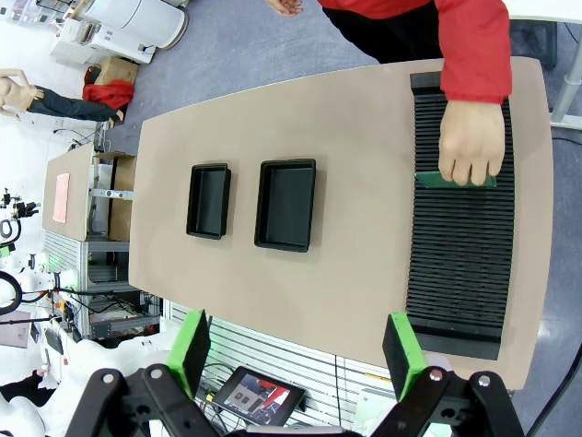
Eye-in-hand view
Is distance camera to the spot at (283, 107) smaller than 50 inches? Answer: Yes
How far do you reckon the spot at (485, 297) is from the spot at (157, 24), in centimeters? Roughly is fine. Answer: About 294 centimeters
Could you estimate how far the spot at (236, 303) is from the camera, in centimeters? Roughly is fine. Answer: About 79 centimeters
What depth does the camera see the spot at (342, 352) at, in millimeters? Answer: About 625 millimeters
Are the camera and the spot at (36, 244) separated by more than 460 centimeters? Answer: No
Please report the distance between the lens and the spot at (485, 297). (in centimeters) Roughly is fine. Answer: About 46 centimeters
